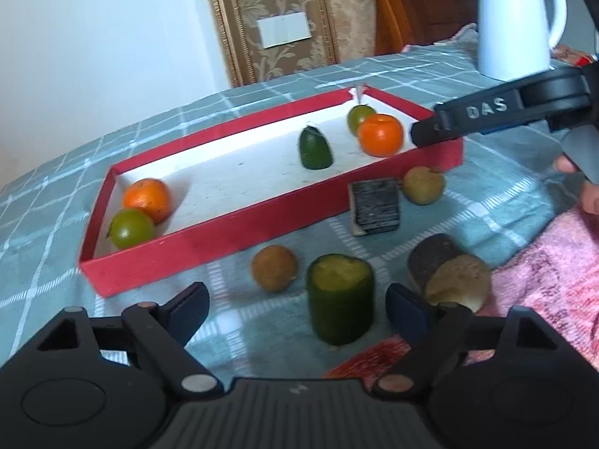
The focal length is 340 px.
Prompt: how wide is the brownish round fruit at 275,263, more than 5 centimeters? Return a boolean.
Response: false

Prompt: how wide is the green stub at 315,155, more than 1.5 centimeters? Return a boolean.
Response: true

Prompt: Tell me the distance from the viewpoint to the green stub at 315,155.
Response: about 29.4 centimeters

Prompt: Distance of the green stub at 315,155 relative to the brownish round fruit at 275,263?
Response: about 13.7 centimeters

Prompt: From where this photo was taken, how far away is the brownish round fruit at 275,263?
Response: about 18.3 centimeters

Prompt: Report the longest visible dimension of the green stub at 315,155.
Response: about 3.9 centimeters

